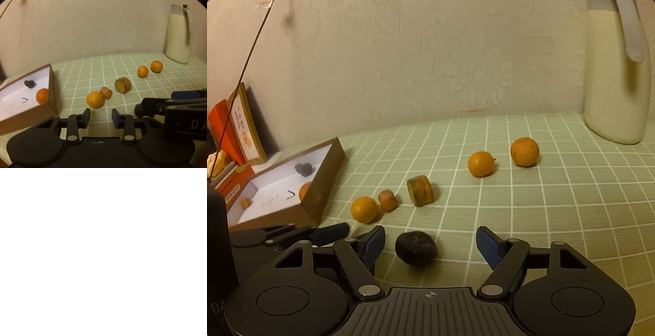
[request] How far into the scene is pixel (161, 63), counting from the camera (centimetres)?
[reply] 24.0
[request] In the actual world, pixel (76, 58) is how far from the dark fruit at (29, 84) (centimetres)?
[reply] 23.7
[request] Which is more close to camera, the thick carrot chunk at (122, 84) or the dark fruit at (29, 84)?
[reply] thick carrot chunk
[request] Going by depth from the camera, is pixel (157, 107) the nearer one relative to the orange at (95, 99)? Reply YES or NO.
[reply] YES
